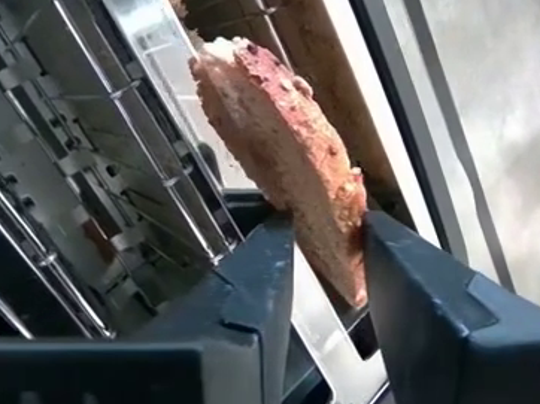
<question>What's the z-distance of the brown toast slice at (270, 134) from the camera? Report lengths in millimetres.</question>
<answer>98 mm</answer>
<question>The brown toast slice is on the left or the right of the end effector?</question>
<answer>Left</answer>
